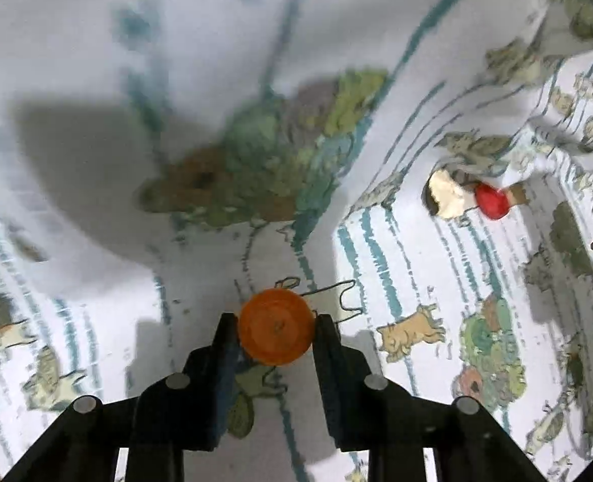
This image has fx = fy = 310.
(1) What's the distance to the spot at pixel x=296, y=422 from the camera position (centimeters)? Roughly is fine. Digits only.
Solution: 14
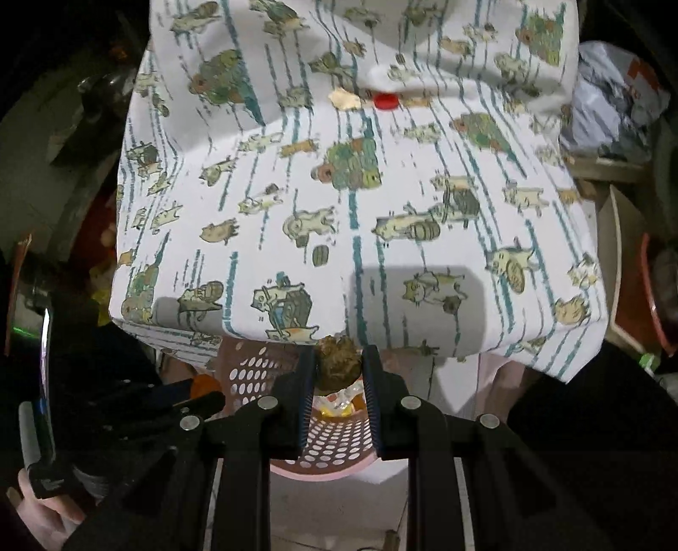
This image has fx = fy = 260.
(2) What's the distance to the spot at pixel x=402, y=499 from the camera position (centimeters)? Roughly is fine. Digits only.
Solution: 39
